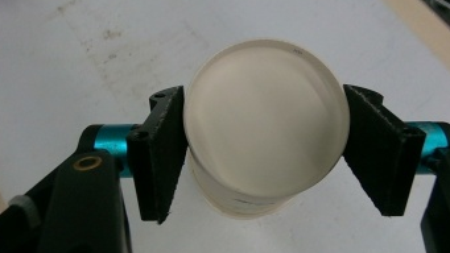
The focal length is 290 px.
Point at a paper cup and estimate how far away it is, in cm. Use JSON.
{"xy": [265, 108], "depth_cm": 10.3}
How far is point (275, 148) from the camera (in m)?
0.10
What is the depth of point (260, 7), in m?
0.37
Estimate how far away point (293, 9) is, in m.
0.38
